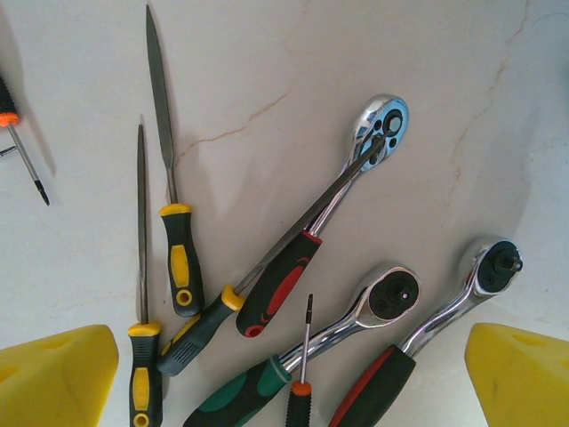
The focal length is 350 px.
Work out how far left or right the red-and-black handle at pixel [494, 262] is from the claw. Reply in plain English.
Estimate: 108mm to the right.
How far the fingers are from the green handle at pixel [238, 394]? Reply in plain English.
It measures 113mm.
You're looking through the wrist camera. How would you move to aim straight at the orange collar at pixel [301, 389]? Reply in plain English.
The offset is 7mm to the right and 94mm down.
Please estimate how far the orange collar at pixel [301, 389] lies ahead of the gripper tips along its pointing axis. Reply in plain English.
58mm.
